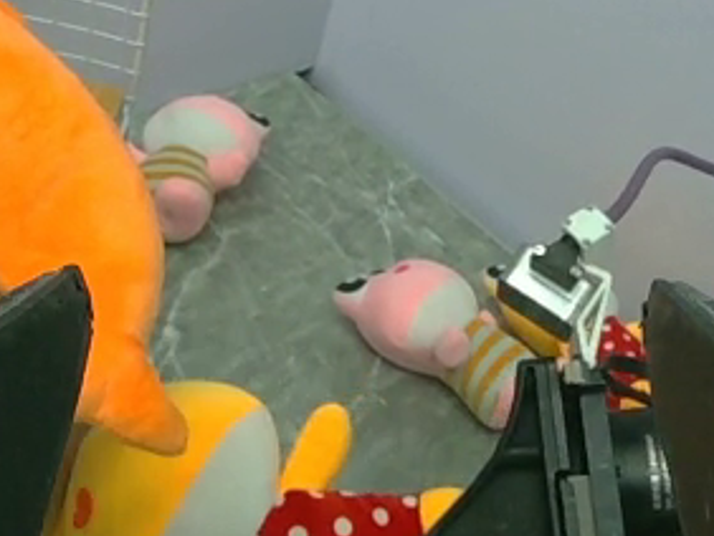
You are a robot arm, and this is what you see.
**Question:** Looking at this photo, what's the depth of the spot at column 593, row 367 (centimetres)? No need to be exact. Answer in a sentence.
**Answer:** Relative to the camera, the spot at column 593, row 367 sits at a depth of 42 cm.

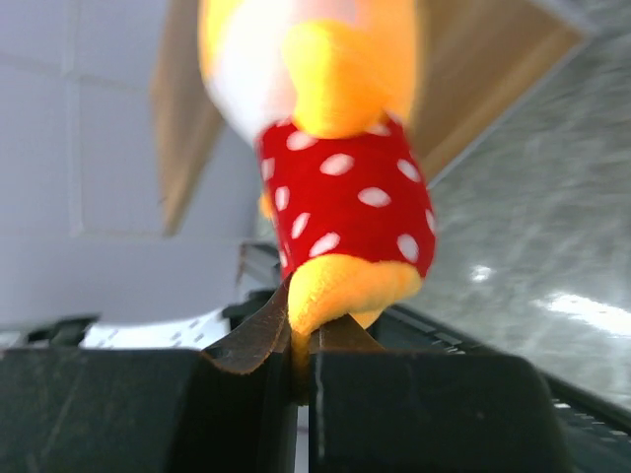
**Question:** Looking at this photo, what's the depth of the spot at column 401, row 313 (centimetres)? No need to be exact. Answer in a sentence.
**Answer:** Relative to the camera, the spot at column 401, row 313 sits at a depth of 45 cm.

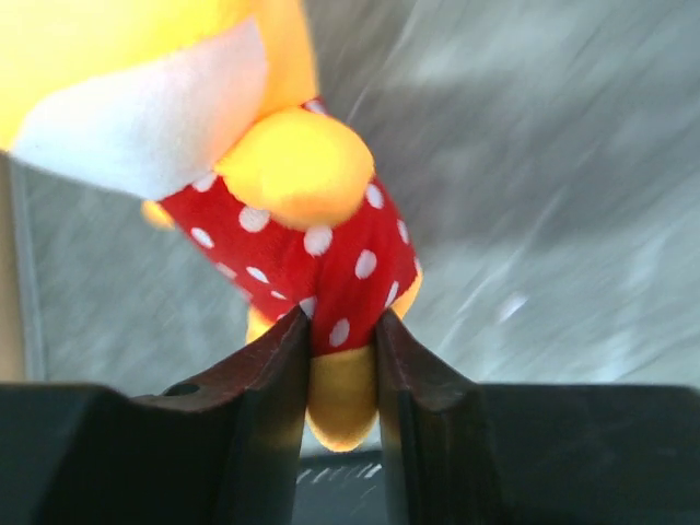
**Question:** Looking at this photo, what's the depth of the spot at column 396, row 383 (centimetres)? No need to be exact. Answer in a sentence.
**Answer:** Relative to the camera, the spot at column 396, row 383 sits at a depth of 8 cm.

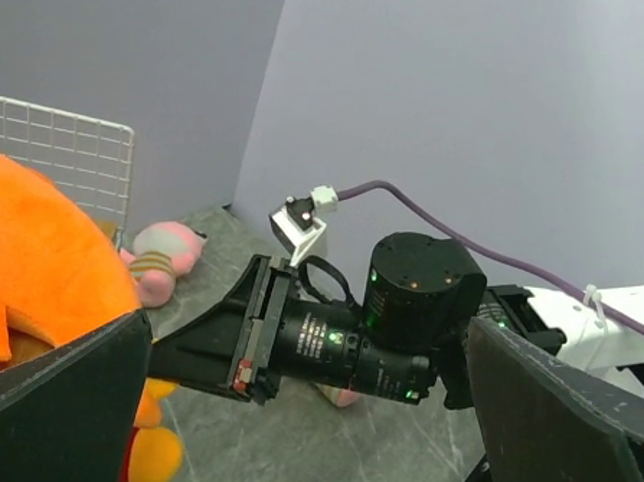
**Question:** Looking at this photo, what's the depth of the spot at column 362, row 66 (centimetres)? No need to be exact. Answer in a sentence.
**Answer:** Relative to the camera, the spot at column 362, row 66 sits at a depth of 94 cm.

